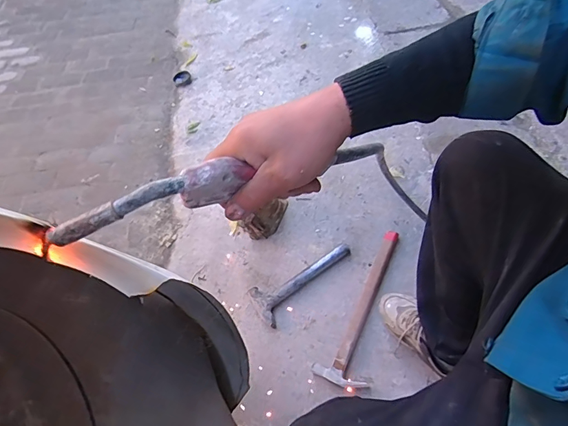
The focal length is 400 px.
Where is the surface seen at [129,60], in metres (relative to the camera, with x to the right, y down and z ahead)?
(-0.701, -0.692, 1.844)

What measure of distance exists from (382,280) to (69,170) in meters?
1.19

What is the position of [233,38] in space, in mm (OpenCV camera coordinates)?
(-223, -776, 1799)

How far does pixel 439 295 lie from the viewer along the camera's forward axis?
2.324ft

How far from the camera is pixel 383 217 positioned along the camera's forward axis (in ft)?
3.66

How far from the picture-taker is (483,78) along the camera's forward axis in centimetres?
34.5

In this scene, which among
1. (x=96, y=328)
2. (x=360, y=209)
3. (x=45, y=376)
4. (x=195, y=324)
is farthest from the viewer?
(x=360, y=209)

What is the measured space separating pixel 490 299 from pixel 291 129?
37.4cm

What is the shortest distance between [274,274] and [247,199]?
77.7 centimetres

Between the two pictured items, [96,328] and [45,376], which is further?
[96,328]

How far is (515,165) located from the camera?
1.724 ft

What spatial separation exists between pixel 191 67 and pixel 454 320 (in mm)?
1515

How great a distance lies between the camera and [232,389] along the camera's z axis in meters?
0.77

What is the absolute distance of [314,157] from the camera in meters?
0.35

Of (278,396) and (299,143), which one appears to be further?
(278,396)

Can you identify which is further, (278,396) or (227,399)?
(278,396)

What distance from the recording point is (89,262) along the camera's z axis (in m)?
0.38

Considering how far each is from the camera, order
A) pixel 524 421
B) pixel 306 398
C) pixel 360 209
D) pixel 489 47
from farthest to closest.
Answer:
pixel 360 209, pixel 306 398, pixel 524 421, pixel 489 47

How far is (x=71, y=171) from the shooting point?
4.929 feet

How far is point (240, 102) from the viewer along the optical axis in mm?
1557

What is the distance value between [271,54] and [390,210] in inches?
35.09

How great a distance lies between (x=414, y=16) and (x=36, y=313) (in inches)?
61.72

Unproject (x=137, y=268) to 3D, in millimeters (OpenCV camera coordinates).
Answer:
(-148, 56, 412)
